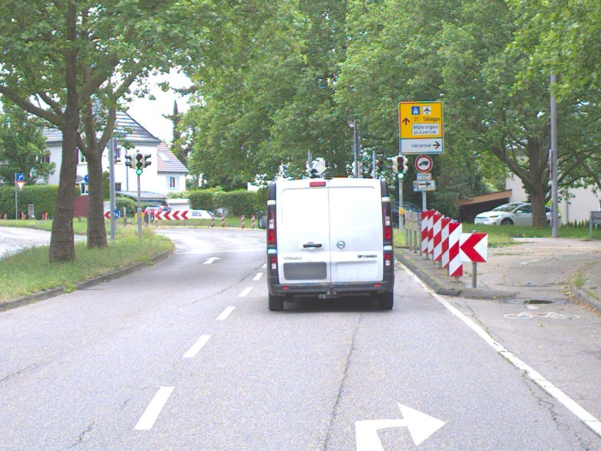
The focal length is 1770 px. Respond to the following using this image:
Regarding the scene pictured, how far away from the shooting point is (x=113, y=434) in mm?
12192

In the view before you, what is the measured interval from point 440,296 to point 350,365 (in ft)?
38.3

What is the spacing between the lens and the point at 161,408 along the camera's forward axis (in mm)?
13643

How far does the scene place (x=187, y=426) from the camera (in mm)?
12543

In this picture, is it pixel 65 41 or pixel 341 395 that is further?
pixel 65 41

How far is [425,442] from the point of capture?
11588mm

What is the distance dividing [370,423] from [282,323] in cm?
1044

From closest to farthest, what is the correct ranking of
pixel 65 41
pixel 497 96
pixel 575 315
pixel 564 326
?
pixel 564 326
pixel 575 315
pixel 65 41
pixel 497 96

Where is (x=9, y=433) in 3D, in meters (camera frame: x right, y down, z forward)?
(-2.03, 1.44, 12.34)

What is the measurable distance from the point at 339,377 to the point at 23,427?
13.1 feet

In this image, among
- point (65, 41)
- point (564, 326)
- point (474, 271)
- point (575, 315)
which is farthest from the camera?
point (65, 41)

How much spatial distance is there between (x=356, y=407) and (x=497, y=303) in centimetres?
1389

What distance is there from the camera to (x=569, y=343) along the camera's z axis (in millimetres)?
20025

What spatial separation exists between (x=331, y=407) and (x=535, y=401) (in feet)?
5.51

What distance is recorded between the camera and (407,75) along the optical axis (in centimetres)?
7994

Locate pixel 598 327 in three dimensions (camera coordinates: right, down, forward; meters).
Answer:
(3.85, 1.31, 22.78)

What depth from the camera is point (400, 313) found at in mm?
24841

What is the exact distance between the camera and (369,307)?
26069 mm

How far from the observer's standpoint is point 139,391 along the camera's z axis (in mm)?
14910

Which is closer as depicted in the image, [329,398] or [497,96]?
[329,398]

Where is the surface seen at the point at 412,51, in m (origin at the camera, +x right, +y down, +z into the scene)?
(5.05, -7.73, 79.26)

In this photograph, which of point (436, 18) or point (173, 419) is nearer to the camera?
point (173, 419)

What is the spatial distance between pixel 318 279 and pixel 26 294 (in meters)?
6.74
